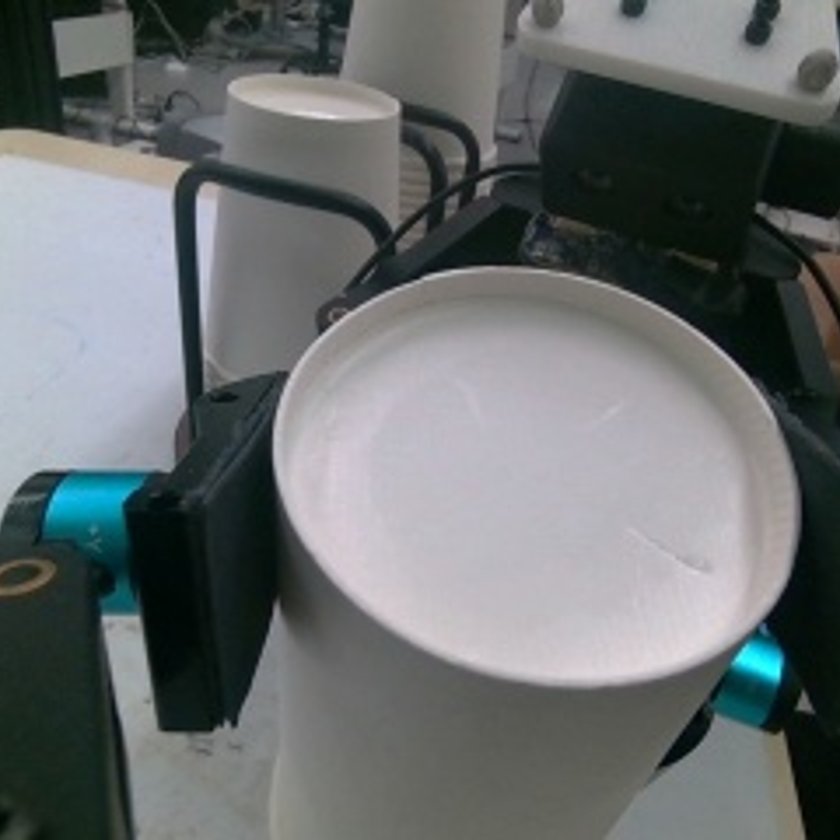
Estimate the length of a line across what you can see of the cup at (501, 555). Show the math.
Real span: about 5.2 cm
Endpoints: (284, 553), (788, 558)
Span in the image = sqrt((788 - 284)^2 + (558 - 553)^2) = 504 px
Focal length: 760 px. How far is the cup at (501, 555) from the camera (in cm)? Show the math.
Depth = focal length * real span / span in the image = 760 * 5.2 / 504 = 7.8 cm
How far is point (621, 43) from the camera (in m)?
0.125
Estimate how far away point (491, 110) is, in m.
0.315
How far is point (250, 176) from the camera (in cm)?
21.1
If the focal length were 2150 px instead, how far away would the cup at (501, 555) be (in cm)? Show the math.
Depth = focal length * real span / span in the image = 2150 * 5.2 / 504 = 22.2 cm
